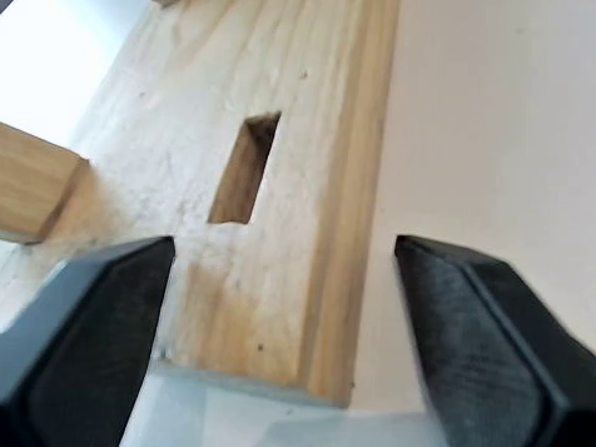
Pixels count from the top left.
What distance is the spot at (318,408) from the camera at?
=> The camera's distance to the spot at (318,408) comes out to 9.1 cm.
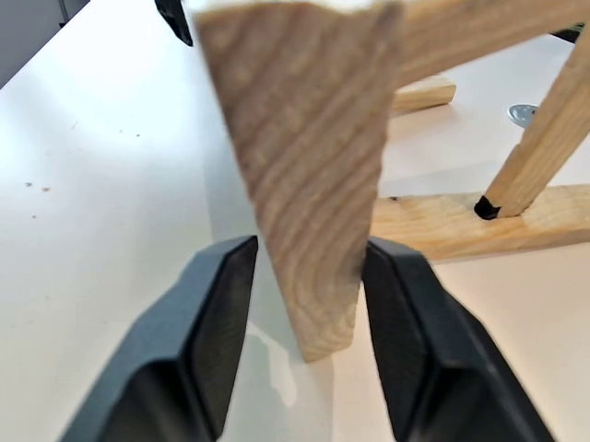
What distance is the spot at (544,222) from the camera at?
=> The camera's distance to the spot at (544,222) comes out to 17.5 cm.
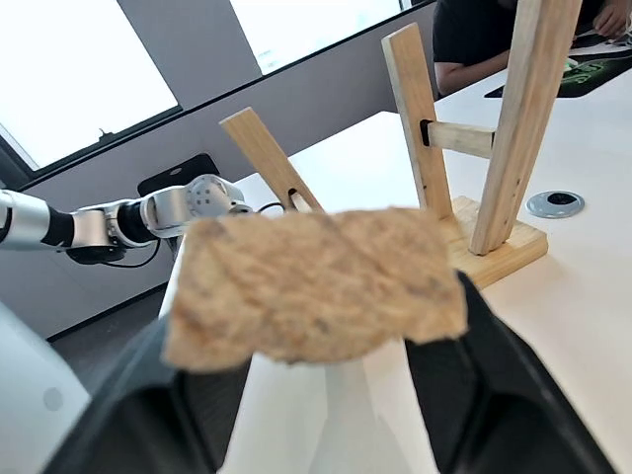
What distance is the spot at (19,422) from the camera at?
=> The camera's distance to the spot at (19,422) comes out to 22.2 cm.
